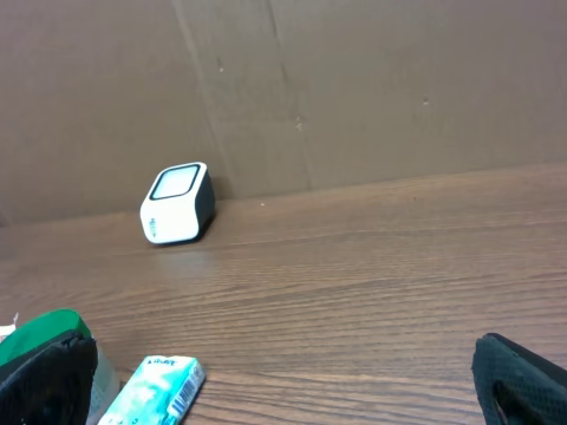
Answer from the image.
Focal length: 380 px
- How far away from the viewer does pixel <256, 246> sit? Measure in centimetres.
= 53.3
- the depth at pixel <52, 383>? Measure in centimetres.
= 7.5
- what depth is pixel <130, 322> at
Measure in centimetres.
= 44.0
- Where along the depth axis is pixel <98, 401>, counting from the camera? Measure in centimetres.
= 31.6
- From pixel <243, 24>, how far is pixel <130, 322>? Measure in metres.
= 0.441
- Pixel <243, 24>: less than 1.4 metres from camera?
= Yes
